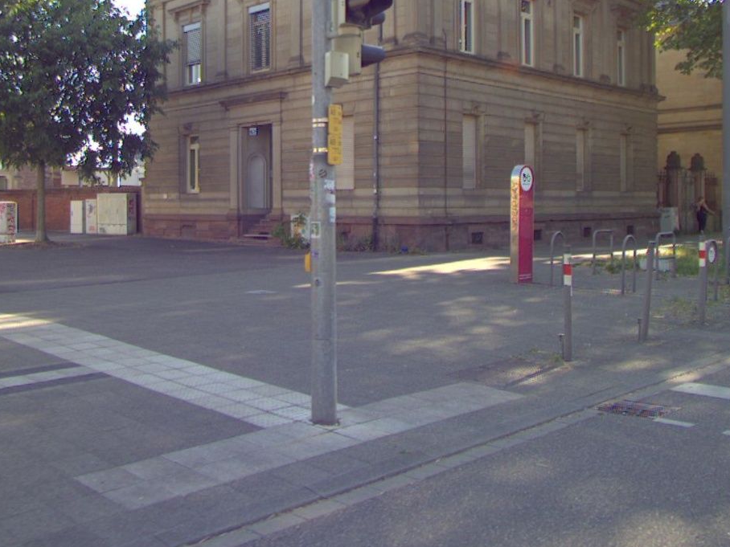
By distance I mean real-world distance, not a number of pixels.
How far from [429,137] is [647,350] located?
13926 millimetres

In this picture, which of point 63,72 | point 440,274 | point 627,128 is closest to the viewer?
point 440,274

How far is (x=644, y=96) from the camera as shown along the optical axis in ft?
107

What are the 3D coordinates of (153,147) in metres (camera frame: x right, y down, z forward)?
(-8.05, -4.62, 29.55)

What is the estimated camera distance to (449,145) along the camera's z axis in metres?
22.8

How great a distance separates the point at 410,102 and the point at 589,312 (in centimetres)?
1171

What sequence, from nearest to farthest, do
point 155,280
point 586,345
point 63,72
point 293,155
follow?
point 586,345
point 155,280
point 63,72
point 293,155

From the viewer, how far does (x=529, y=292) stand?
519 inches

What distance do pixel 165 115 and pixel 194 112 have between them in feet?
5.98

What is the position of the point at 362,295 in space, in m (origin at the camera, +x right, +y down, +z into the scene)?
(-0.06, 0.32, 12.10)

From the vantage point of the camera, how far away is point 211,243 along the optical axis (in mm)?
24539

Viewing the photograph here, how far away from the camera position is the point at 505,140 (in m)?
25.0

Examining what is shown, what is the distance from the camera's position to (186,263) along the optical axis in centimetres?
1825

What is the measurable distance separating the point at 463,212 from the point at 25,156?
1342cm

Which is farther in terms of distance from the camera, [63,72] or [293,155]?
[293,155]

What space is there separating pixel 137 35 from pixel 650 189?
2079 cm

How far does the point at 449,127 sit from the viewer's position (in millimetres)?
22825

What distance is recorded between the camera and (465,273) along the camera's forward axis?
623 inches

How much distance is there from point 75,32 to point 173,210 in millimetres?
9129

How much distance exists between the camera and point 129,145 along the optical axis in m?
24.9

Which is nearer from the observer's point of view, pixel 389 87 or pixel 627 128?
pixel 389 87

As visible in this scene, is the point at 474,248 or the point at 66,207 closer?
the point at 474,248

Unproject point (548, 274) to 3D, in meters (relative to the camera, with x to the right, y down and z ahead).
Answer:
(3.38, -0.03, 16.05)
